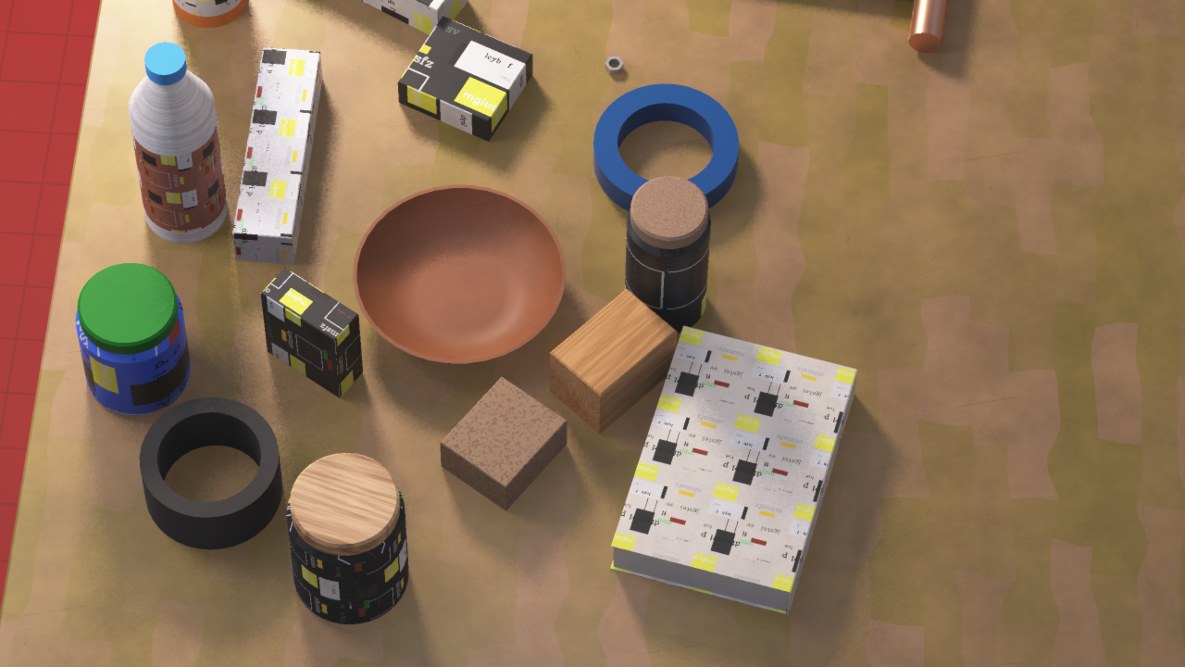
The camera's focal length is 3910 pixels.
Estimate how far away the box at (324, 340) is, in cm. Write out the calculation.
Physical size ~ 9.3 cm
Edge pixels: (261, 299), (362, 365)
Size in the image = sqrt((362 - 261)**2 + (365 - 299)**2) = 121 px
Distance from the camera = focal length * physical size / size in the image = 3910 * 9.3 / 121 = 300.5 cm
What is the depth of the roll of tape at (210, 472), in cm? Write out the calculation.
Physical size ~ 11.2 cm
Edge pixels: (201, 399), (220, 548)
Size in the image = sqrt((220 - 201)**2 + (548 - 399)**2) = 150 px
Distance from the camera = focal length * physical size / size in the image = 3910 * 11.2 / 150 = 291.9 cm
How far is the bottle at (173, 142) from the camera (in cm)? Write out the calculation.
Physical size ~ 6.3 cm
Edge pixels: (134, 148), (218, 136)
Size in the image = sqrt((218 - 134)**2 + (148 - 136)**2) = 85 px
Distance from the camera = focal length * physical size / size in the image = 3910 * 6.3 / 85 = 289.8 cm
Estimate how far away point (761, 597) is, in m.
2.844
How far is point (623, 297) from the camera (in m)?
2.927
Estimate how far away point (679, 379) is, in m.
2.915
